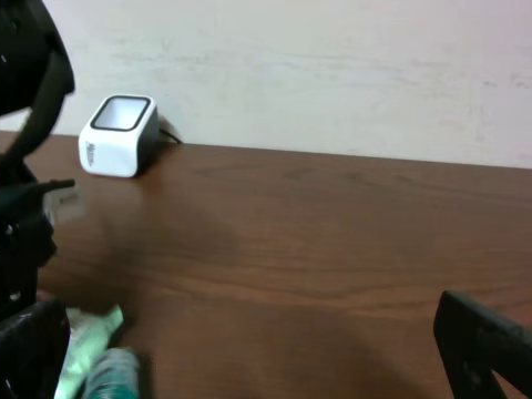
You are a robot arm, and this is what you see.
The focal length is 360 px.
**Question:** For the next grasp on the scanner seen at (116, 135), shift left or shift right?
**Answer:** From what I can see, left.

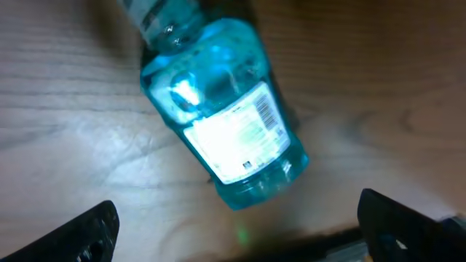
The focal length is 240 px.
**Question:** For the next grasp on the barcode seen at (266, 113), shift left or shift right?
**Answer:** From what I can see, right.

